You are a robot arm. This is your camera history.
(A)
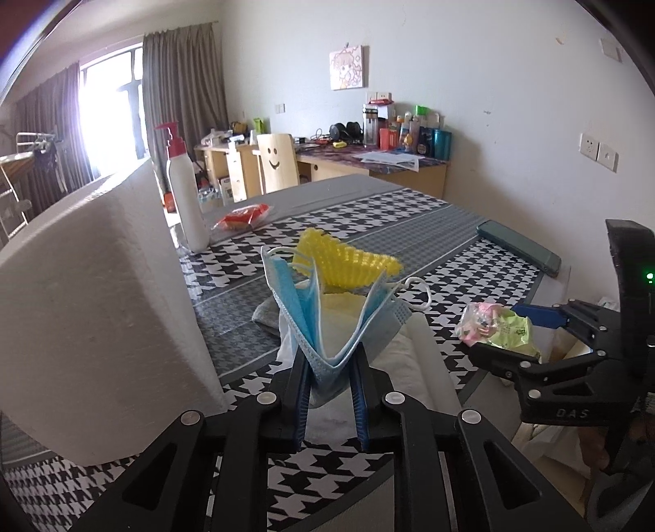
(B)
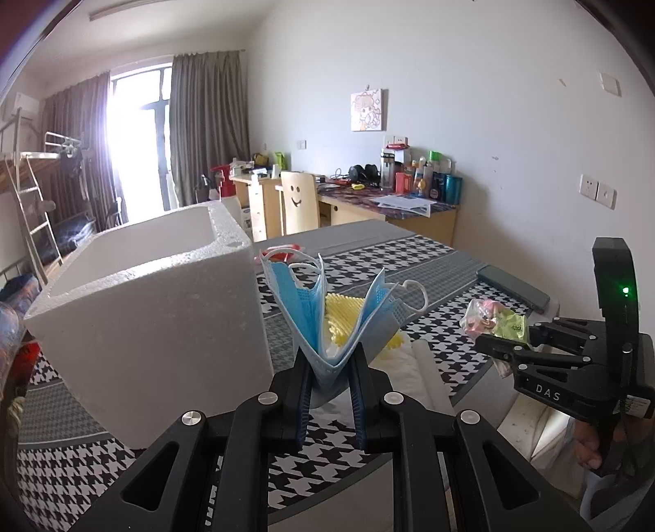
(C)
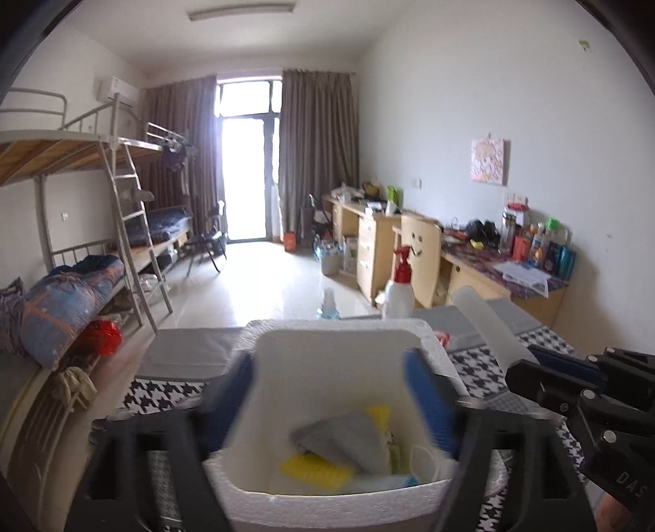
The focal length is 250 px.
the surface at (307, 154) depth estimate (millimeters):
3236
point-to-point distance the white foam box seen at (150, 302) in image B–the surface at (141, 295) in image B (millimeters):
7
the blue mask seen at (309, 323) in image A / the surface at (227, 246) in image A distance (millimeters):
283
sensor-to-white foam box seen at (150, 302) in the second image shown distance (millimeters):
112
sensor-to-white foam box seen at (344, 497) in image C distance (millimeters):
88
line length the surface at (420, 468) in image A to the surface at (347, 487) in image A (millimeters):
103
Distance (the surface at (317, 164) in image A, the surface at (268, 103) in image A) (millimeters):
1753
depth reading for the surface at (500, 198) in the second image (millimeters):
933
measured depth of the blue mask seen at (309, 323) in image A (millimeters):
114
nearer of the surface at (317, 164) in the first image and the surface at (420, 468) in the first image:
surface at (420, 468) in the first image
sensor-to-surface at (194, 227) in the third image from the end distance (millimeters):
316
